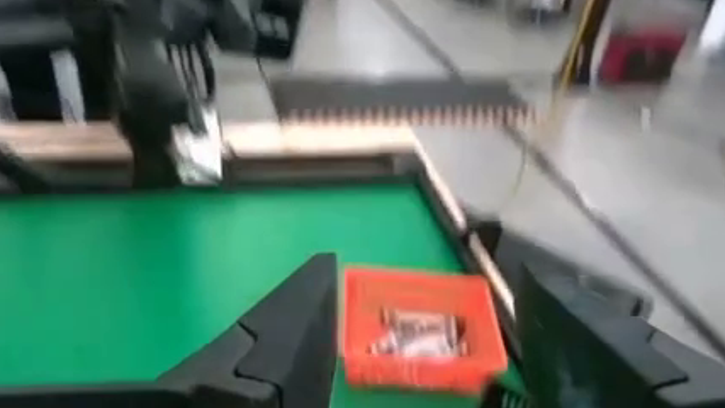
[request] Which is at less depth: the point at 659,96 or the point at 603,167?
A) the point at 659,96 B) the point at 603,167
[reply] B
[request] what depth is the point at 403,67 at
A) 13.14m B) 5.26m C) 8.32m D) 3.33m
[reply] D
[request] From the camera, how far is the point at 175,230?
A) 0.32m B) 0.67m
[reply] B
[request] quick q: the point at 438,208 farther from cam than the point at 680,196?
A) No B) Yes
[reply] A
